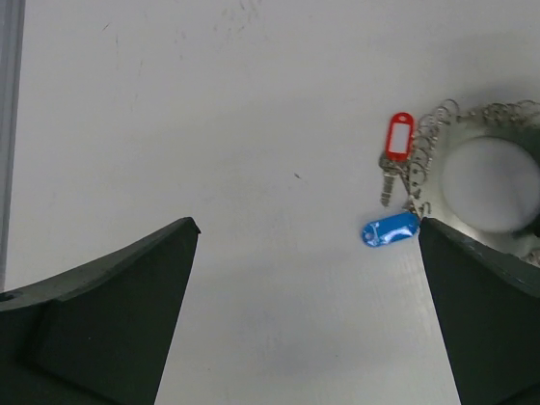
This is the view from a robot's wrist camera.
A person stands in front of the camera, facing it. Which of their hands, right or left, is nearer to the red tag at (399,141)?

left

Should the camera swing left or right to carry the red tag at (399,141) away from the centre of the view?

left

